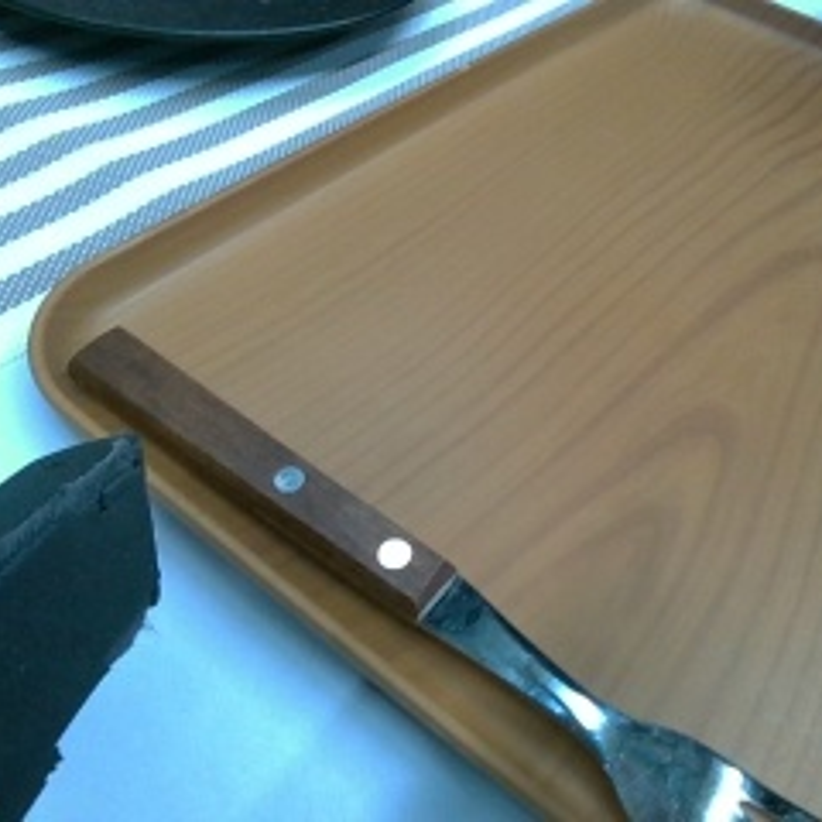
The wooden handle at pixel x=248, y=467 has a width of 14 millimetres.
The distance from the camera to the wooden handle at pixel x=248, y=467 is 150 millimetres.
